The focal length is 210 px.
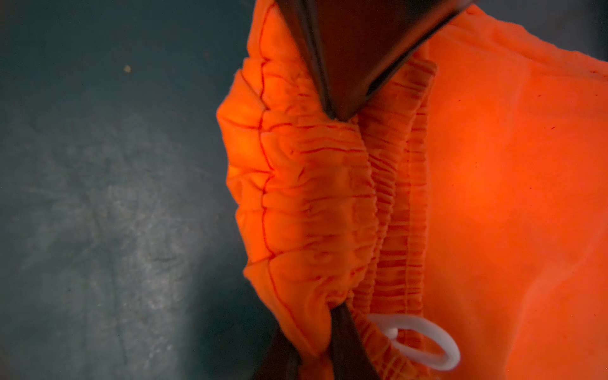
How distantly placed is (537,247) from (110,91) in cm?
28.7

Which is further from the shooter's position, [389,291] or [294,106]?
[389,291]

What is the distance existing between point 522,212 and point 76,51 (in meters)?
0.28

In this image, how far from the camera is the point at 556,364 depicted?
0.16m

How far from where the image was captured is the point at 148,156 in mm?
89

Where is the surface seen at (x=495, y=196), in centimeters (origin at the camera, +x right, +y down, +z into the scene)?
(14.7, 0.6, 16.4)

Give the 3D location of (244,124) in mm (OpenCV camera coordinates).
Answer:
(-23, -23, 83)

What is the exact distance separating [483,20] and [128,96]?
0.24 metres

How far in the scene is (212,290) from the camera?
98 mm

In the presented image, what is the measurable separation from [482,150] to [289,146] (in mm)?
162

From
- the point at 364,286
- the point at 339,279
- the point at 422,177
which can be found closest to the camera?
the point at 339,279

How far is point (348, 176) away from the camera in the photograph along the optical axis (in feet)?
0.28

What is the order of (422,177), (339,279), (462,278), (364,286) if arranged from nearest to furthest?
(339,279), (364,286), (422,177), (462,278)

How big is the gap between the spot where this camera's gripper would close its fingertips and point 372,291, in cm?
3.5

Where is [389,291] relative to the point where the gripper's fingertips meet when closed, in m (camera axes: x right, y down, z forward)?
(0.044, 0.000, 0.016)

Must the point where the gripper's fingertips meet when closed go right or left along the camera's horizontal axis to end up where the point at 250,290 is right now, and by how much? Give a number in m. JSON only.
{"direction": "left", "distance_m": 0.027}

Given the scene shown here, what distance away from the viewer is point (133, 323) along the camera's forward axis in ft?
0.29

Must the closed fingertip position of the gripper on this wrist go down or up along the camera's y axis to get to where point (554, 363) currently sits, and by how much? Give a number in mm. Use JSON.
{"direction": "down", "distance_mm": 76}

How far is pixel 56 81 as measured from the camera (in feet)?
0.26

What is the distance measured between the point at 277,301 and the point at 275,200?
3.3cm

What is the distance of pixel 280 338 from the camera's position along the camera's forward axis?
70mm

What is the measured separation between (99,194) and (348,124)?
0.337 feet

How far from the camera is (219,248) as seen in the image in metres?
0.10

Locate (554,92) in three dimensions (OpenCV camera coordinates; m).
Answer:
(0.208, -0.074, 0.177)

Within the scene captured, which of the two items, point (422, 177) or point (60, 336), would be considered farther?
point (422, 177)

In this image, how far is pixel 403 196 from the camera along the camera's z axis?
119 mm

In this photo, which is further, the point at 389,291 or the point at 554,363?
the point at 554,363
